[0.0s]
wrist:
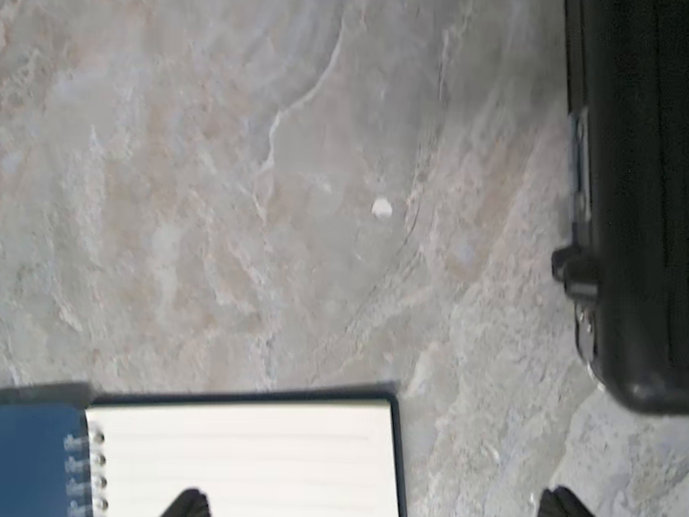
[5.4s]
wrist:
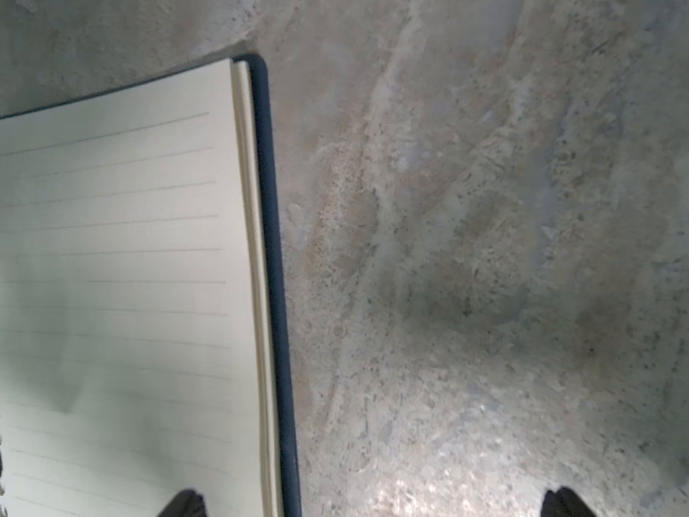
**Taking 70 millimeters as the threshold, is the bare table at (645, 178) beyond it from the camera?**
yep

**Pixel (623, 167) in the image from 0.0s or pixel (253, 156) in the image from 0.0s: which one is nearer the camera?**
The nearer one is pixel (623, 167) in the image from 0.0s.

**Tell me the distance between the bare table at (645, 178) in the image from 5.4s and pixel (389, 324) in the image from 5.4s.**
approx 69 millimeters

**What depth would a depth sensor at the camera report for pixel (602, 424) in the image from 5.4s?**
The camera is 116 millimeters from pixel (602, 424) in the image from 5.4s.

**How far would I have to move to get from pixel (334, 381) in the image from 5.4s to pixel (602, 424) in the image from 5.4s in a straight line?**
Around 69 millimeters.

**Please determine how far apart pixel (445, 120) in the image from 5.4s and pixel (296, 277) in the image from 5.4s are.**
Close to 59 millimeters.

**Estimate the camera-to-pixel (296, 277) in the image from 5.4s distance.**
I'd say 148 millimeters.

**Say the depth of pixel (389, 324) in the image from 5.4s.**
Pixel (389, 324) in the image from 5.4s sits about 137 millimeters away.

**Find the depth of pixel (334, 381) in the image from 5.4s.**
The camera is 146 millimeters from pixel (334, 381) in the image from 5.4s.

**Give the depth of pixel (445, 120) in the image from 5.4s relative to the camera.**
Somewhere near 124 millimeters.

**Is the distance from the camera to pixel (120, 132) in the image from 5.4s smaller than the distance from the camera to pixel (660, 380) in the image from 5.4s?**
nope

